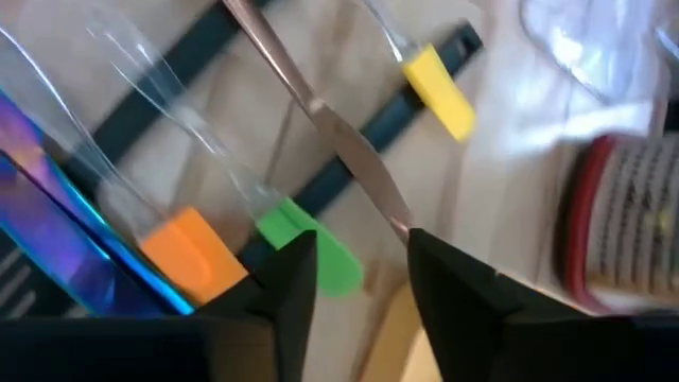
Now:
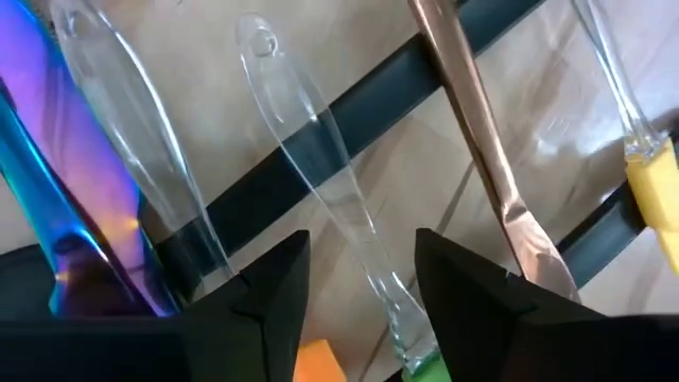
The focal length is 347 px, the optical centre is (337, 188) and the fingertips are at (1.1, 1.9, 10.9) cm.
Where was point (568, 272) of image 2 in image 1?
[365, 140]
